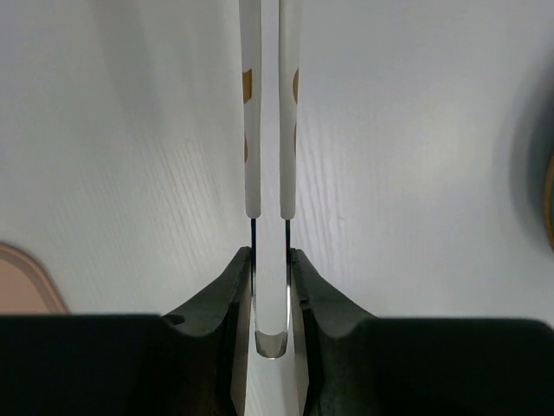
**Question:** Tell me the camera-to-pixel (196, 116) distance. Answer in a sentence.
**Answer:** Its depth is about 21.7 cm.

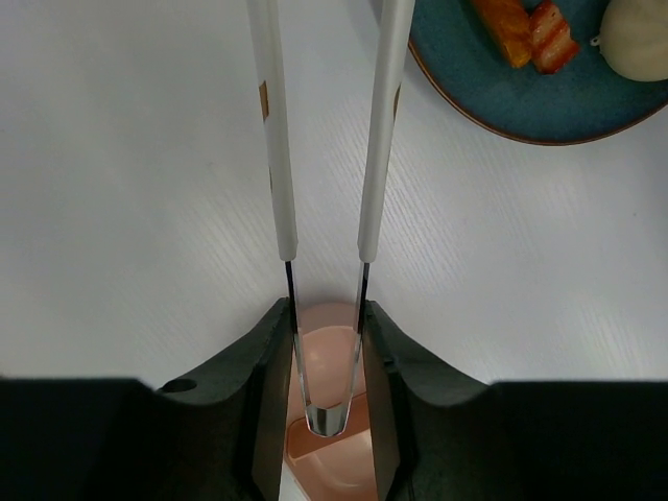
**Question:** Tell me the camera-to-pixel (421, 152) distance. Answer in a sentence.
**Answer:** Its depth is about 26.6 cm.

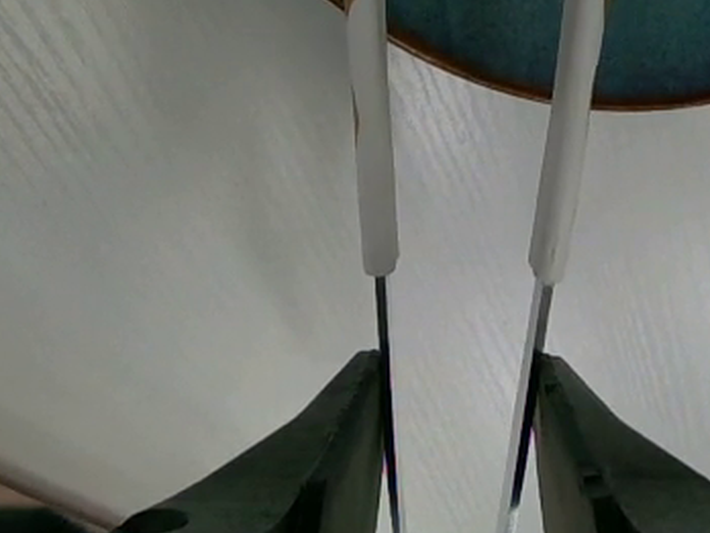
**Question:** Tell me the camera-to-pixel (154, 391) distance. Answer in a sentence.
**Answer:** Its depth is about 22.0 cm.

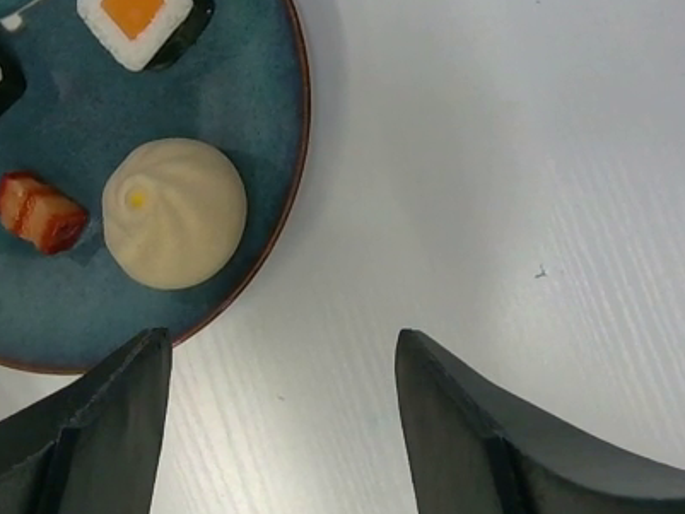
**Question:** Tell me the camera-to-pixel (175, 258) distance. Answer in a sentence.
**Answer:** Its depth is about 24.0 cm.

